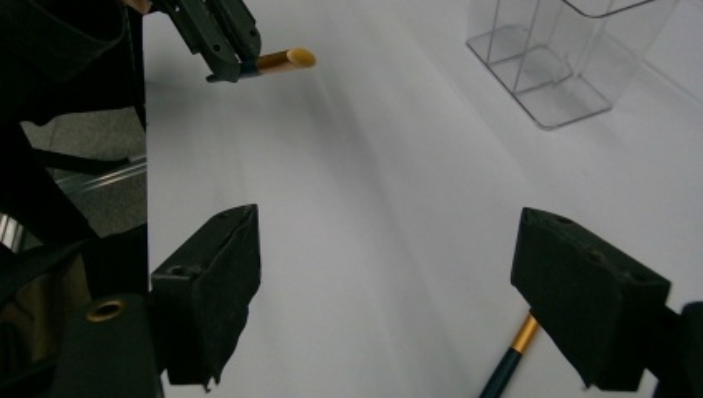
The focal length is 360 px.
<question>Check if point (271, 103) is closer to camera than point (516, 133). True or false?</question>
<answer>false</answer>
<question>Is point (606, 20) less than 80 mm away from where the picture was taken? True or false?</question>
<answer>false</answer>
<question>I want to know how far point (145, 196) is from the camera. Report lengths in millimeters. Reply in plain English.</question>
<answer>That's 1105 mm.</answer>
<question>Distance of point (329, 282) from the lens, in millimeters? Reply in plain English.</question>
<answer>Its depth is about 222 mm.</answer>
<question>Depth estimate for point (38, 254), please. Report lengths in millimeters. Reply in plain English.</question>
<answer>The depth is 358 mm.</answer>
